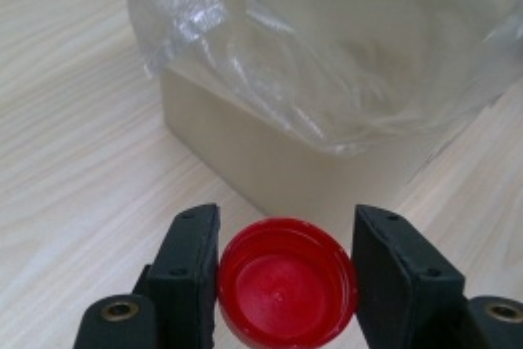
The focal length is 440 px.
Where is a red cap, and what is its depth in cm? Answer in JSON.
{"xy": [285, 299], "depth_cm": 8.9}
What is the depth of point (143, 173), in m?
0.232
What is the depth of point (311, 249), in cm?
9.1
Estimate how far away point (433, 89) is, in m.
0.122
